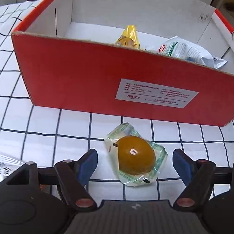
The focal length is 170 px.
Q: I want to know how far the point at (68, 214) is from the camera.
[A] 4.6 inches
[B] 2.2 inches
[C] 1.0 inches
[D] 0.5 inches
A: [B]
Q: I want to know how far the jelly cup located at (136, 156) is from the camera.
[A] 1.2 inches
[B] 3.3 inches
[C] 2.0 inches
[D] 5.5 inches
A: [D]
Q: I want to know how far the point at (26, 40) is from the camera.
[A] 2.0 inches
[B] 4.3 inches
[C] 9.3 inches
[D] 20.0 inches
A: [B]
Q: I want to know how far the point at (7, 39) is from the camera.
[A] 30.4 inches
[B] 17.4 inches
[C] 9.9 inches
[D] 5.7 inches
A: [C]
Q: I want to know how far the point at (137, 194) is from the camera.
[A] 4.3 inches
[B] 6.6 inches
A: [B]
